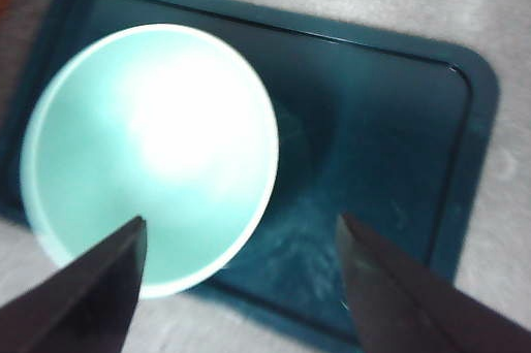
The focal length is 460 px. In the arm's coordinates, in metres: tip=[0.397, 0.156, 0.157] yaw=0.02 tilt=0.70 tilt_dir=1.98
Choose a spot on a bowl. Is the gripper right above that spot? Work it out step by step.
Bowl: pixel (154, 125)
Spot straight below the gripper: (312, 238)
Gap right in the image: about -0.088 m
Gap up in the image: about 0.062 m
Image right, in the arm's axes = (cos(yaw), sin(yaw)) = (cos(0.02), sin(0.02)) = (1.000, 0.020)
Image up, in the arm's axes = (-sin(yaw), cos(yaw)) = (-0.020, 1.000)
Move = gap right * image right + gap up * image up = -0.088 * (1.000, 0.020) + 0.062 * (-0.020, 1.000) = (-0.089, 0.060) m
New position = tip + move = (0.397, 0.156) + (-0.089, 0.060) = (0.308, 0.216) m
Length of the move = sqrt((-0.089)^2 + 0.060^2) = 0.107 m
Lined up (within 0.02 m)? 0.107 >= 0.02, so no
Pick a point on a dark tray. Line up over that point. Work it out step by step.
Dark tray: pixel (386, 111)
Spot straight below the gripper: (312, 238)
Gap right in the image: about 0.040 m
Gap up in the image: about 0.064 m
Image right, in the arm's axes = (cos(yaw), sin(yaw)) = (cos(0.02), sin(0.02)) = (1.000, 0.020)
Image up, in the arm's axes = (-sin(yaw), cos(yaw)) = (-0.020, 1.000)
Move = gap right * image right + gap up * image up = 0.040 * (1.000, 0.020) + 0.064 * (-0.020, 1.000) = (0.039, 0.065) m
New position = tip + move = (0.397, 0.156) + (0.039, 0.065) = (0.436, 0.221) m
Length of the move = sqrt(0.039^2 + 0.065^2) = 0.076 m
Lined up before the move (within 0.02 m)? 0.076 >= 0.02, so no
